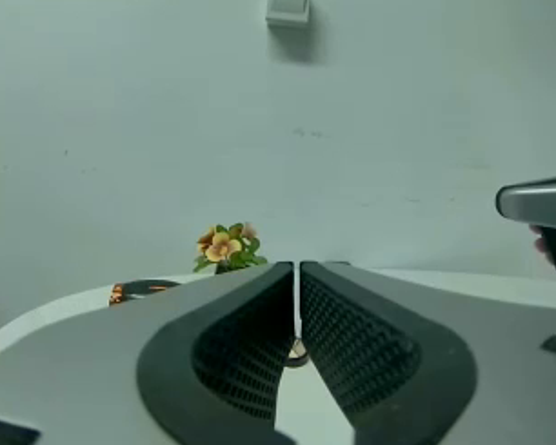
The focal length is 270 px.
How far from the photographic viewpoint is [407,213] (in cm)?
62.2

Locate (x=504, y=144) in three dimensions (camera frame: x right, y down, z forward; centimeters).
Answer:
(58.5, -16.3, 56.0)

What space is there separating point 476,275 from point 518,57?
0.598 meters

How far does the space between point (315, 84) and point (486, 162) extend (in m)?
0.482

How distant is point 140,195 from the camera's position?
60.0 centimetres

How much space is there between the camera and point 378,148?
561mm

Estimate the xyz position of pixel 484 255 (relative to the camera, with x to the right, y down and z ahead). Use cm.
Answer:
(56.8, 12.6, 68.0)

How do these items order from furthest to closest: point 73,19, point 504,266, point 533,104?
point 504,266 > point 533,104 > point 73,19

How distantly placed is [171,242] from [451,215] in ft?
2.233

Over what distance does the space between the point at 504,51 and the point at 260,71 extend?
625mm

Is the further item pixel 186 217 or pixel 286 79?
pixel 186 217

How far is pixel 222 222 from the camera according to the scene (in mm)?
623

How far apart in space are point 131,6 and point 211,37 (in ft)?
0.682

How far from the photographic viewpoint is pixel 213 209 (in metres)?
0.612

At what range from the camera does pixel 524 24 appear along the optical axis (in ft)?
1.417

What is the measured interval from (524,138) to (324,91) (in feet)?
1.888

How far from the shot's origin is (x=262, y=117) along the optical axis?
53.4 centimetres

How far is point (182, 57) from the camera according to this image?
0.483m

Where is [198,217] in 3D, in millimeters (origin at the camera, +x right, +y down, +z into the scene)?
(-176, -8, 619)

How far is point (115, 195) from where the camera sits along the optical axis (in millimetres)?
602

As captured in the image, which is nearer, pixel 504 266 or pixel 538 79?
pixel 538 79

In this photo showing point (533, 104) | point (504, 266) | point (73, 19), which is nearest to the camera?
point (73, 19)
